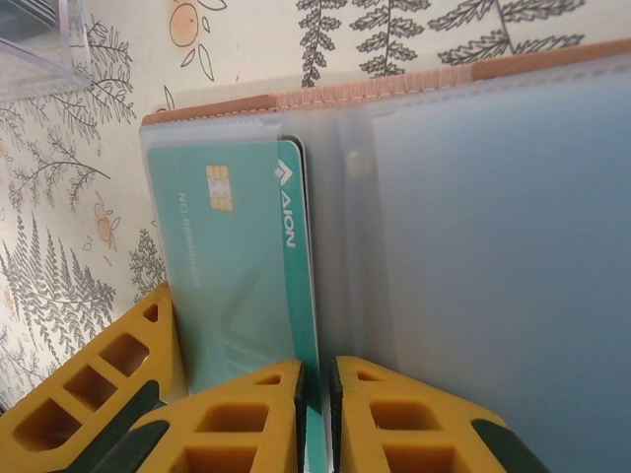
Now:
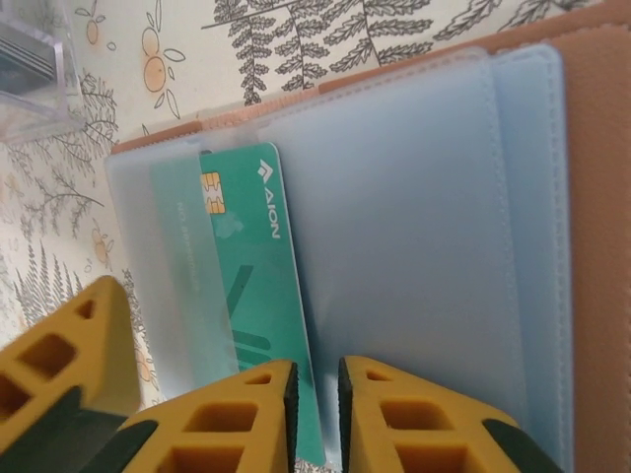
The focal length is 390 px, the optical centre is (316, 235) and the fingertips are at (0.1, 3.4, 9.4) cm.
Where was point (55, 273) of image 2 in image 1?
[48, 248]
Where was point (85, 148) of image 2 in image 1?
[90, 110]
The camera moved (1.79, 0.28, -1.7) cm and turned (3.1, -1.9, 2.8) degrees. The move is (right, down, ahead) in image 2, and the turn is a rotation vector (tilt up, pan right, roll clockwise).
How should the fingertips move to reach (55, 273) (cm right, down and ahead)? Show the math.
Same point in image 1: (48, 248)
Lens distortion: small
Without the rotation = (48, 248) rotated by (-3.1, 1.9, -2.8) degrees = (67, 281)
Shift in x = 67 - 55 = 12 px
Pixels from centre = 67 - 316 = -249 px
Depth = (focal length * move right - pixels from centre * move ahead) / shift = (390 * 1.79 - (-249) * (-1.7)) / 12 = (698.1 - 423.3) / 12 = 274.8 / 12 = 22.9 cm
Right of the camera ~ -15.5 cm
Down from the camera ~ 2.2 cm
Offset = (right, down, depth) - fingertips = (-15.5, 2.2, 22.9) - (0.1, 3.4, 9.4) = (-15.6, -1.2, 13.5) cm
If I closed now, would that point be between the fingertips? no
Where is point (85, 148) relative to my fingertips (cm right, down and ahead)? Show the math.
Same point in image 1: (90, 110)
Lens distortion: small
Without the rotation = (90, 110) rotated by (-3.1, 1.9, -2.8) degrees = (105, 145)
Shift in x = 105 - 85 = 20 px
Pixels from centre = 105 - 316 = -211 px
Depth = (focal length * move right - pixels from centre * move ahead) / shift = (390 * 1.79 - (-211) * (-1.7)) / 20 = (698.1 - 358.7) / 20 = 339.4 / 20 = 17.0 cm
Right of the camera = (x - centre x) * depth / focal length = (85 - 316) * 17.0 / 390 = -10.1 cm
Down from the camera = (y - centre y) * depth / focal length = (148 - 235) * 17.0 / 390 = -3.8 cm
Offset = (right, down, depth) - fingertips = (-10.1, -3.8, 17.0) - (0.1, 3.4, 9.4) = (-10.2, -7.2, 7.6) cm
If I closed now, would that point be between the fingertips? no
